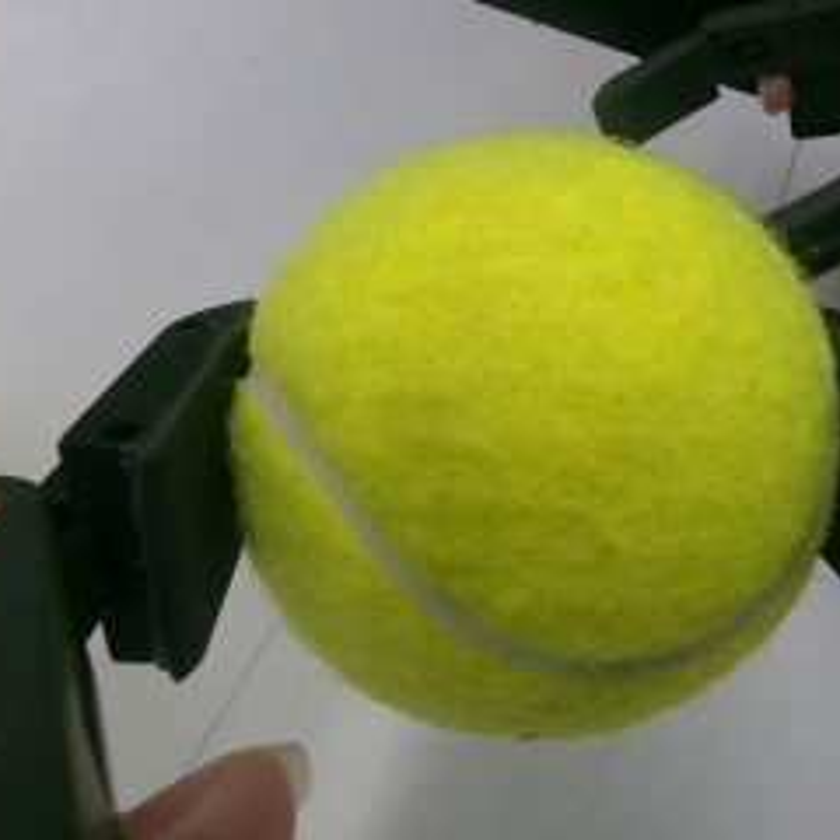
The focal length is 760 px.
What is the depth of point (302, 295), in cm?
8.2
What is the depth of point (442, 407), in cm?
7.2
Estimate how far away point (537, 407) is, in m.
0.071
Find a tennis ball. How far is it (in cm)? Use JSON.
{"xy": [537, 397], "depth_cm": 7.1}
